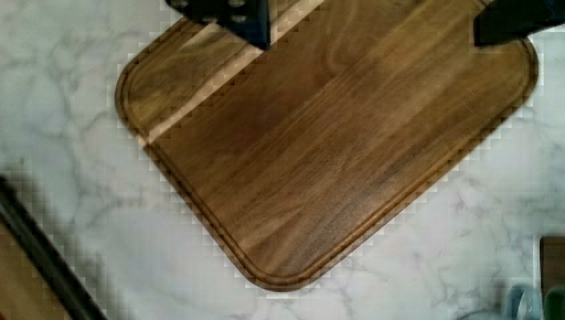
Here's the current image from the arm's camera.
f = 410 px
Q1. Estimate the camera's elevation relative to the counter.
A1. 444 millimeters.

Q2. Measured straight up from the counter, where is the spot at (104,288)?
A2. 0 millimeters.

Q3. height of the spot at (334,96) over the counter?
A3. 16 millimeters.

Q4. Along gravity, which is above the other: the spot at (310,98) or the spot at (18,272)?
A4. The spot at (18,272).

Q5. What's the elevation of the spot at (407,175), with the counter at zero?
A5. 15 millimeters.

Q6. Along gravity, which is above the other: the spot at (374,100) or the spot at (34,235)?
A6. The spot at (34,235).

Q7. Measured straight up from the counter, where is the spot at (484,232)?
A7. 0 millimeters.

